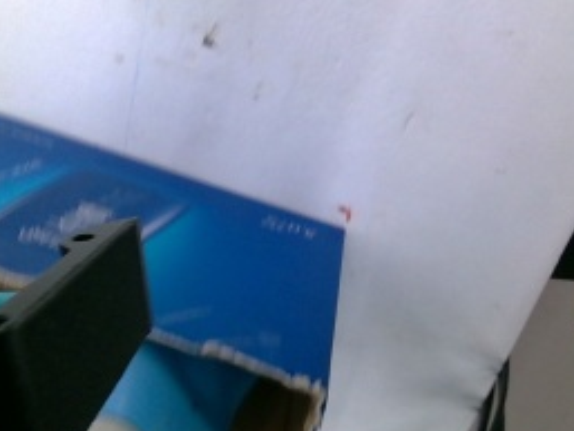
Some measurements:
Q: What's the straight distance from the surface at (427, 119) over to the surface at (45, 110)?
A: Approx. 245 mm
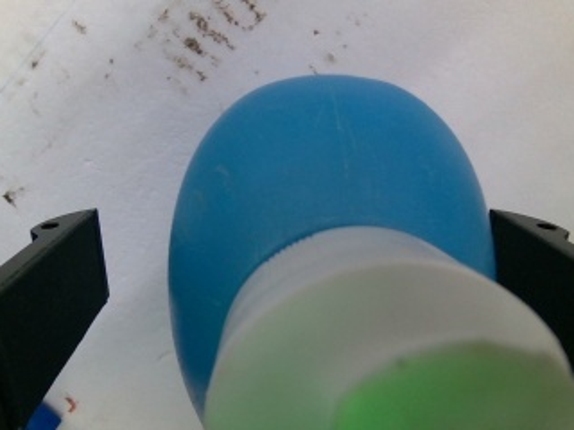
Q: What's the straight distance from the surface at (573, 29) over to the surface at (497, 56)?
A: Approx. 39 mm
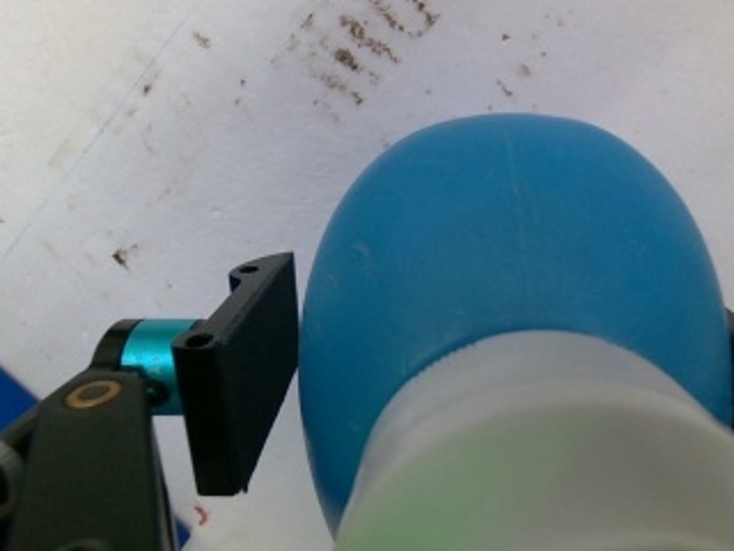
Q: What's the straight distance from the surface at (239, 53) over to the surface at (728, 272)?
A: Approx. 227 mm
